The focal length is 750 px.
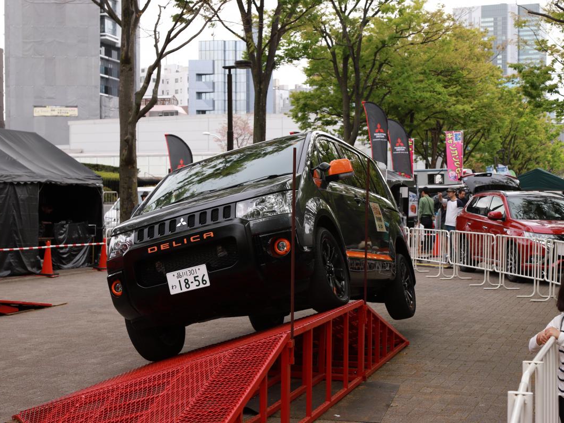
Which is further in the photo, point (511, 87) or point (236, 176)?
point (511, 87)

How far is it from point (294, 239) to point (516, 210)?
12153 mm

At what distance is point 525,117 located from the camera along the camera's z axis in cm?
5831

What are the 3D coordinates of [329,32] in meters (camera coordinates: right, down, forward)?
(1.76, -6.62, 27.66)

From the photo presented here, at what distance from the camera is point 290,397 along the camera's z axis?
5.53 meters

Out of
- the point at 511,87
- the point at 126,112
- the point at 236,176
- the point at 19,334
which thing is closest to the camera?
the point at 236,176

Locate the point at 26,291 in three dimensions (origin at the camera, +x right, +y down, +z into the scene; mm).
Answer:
(-5205, 1622, 15331)

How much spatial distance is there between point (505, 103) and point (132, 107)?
36.8 meters

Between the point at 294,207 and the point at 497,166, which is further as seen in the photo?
the point at 497,166

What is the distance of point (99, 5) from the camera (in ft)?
62.7

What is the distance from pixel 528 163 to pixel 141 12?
2532 inches

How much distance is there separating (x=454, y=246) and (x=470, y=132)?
35.3 meters

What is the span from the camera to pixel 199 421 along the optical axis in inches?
161

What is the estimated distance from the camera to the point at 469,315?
431 inches

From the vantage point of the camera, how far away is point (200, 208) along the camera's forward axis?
6.07 m

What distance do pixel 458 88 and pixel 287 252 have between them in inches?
1425

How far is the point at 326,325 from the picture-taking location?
5843 millimetres

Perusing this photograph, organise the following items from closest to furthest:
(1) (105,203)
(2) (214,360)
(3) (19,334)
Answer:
1. (2) (214,360)
2. (3) (19,334)
3. (1) (105,203)

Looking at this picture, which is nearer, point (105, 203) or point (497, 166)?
point (105, 203)

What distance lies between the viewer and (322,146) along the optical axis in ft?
24.4

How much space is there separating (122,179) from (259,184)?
521 inches

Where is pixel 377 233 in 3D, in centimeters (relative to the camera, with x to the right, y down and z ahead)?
(106, 24, 826)

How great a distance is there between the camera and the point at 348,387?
20.9 ft
